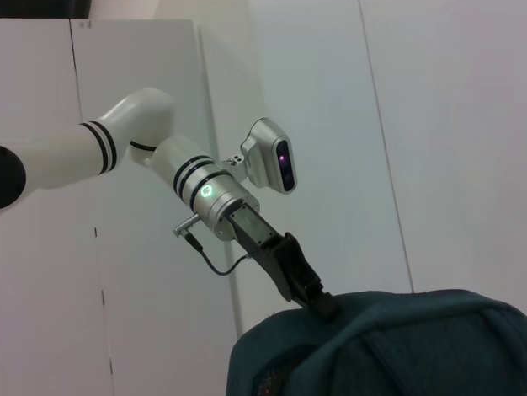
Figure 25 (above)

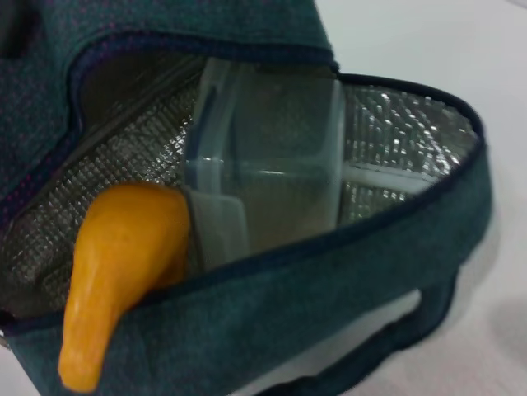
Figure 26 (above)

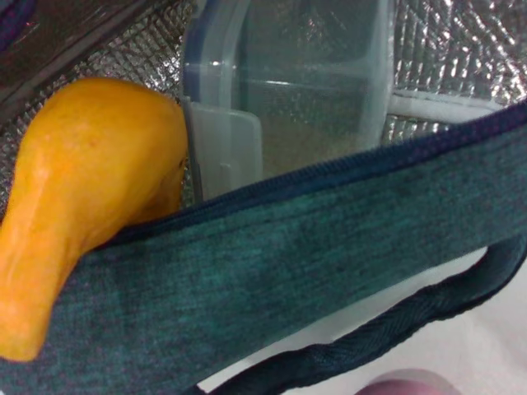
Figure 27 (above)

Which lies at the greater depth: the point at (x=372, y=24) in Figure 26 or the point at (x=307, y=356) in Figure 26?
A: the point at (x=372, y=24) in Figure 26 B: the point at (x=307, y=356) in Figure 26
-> A
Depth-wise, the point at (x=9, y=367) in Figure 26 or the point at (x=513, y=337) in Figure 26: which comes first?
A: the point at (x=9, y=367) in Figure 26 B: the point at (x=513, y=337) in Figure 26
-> B
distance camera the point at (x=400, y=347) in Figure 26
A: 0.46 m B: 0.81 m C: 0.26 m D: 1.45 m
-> C
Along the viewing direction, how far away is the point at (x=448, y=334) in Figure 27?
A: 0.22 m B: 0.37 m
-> A
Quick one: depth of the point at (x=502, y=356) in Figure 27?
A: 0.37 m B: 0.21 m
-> B
